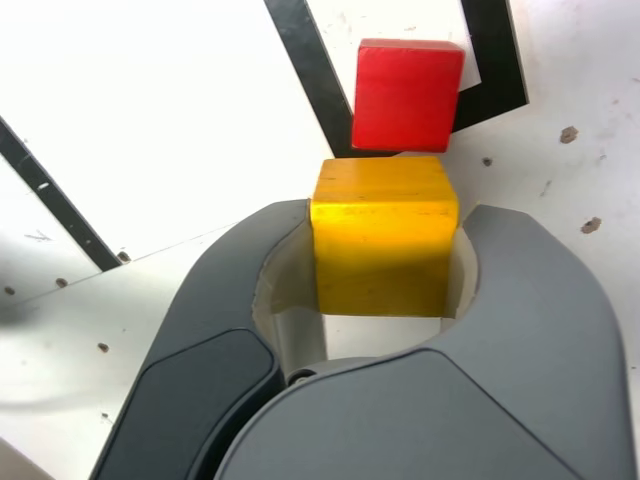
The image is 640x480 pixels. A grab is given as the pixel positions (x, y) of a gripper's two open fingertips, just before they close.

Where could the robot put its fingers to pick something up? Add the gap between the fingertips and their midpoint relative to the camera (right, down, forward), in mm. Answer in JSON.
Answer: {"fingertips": [[333, 85], [471, 92]], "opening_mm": 63, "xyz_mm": [39, -70, 180]}

